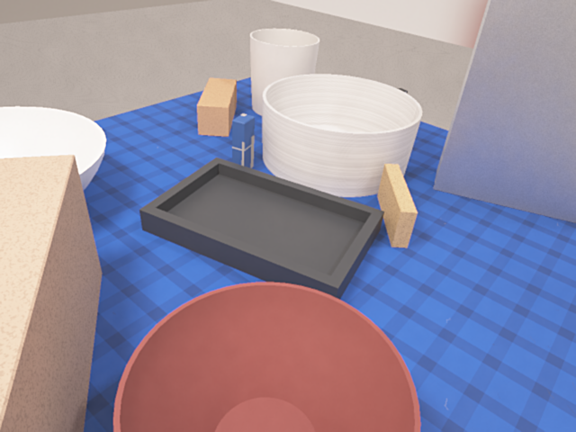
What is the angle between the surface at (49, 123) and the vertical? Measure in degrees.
27 degrees
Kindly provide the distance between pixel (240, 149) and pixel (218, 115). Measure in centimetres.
9.0 cm
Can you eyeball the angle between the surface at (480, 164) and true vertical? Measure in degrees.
0 degrees
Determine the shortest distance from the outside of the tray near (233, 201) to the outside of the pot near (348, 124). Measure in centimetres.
2.3 cm
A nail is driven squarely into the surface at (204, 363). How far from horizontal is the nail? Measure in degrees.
36 degrees
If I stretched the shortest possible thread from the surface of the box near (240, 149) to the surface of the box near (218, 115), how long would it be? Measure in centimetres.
6.5 cm
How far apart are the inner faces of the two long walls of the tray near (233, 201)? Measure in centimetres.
8.9 cm
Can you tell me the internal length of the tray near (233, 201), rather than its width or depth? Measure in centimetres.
15.1 cm
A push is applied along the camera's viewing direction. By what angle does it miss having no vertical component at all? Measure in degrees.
35 degrees
